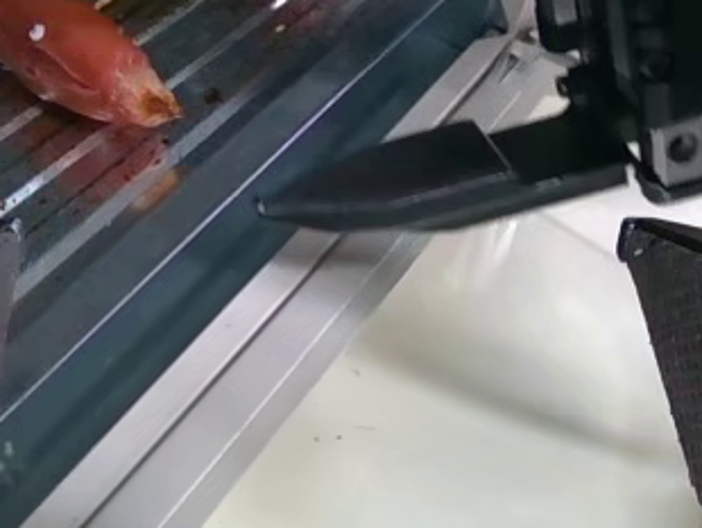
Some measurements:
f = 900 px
1. closest to cam between the surface at 220,463 and the surface at 700,495?
surface at 700,495
2. closest to cam between the surface at 476,132 and the surface at 456,291?
surface at 476,132
3. closest to cam between the surface at 358,377 and the surface at 680,125?
surface at 680,125
